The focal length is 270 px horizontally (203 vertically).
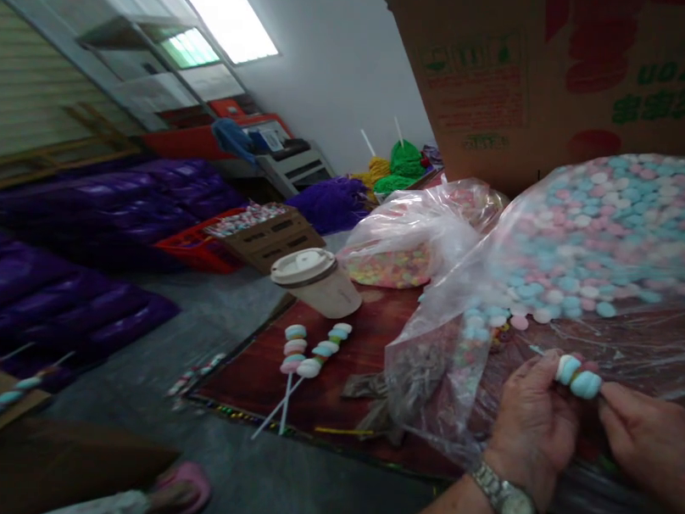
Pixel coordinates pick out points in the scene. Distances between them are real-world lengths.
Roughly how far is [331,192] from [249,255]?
0.804m

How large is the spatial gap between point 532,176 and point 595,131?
0.538ft

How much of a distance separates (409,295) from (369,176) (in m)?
1.972

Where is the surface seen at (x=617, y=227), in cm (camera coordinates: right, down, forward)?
(41.7, -5.9, 30.5)

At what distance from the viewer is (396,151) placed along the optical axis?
6.275 ft

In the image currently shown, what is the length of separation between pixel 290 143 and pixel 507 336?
102.04 inches

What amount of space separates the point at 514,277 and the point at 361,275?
0.300 m

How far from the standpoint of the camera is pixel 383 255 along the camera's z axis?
0.562m

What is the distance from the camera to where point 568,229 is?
1.109ft

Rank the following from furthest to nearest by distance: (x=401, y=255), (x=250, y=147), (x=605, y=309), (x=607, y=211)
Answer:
(x=250, y=147) > (x=401, y=255) > (x=607, y=211) > (x=605, y=309)

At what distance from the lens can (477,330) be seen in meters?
0.349

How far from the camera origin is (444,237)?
400 mm

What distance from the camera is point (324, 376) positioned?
16.59 inches

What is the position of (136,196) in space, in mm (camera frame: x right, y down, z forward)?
(-1038, -457, 2100)

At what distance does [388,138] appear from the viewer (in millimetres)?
1925

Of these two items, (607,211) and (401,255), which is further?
(401,255)

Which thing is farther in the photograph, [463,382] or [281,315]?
[281,315]

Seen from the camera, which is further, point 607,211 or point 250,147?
point 250,147

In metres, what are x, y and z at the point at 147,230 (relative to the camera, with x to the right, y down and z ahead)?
(-1.081, -0.234, 2.306)

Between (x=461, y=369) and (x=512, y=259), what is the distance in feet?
0.711

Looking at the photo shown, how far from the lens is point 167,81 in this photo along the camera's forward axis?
6.886ft

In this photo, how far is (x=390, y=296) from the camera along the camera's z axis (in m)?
0.505

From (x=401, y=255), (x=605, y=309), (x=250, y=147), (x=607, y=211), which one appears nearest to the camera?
(x=605, y=309)
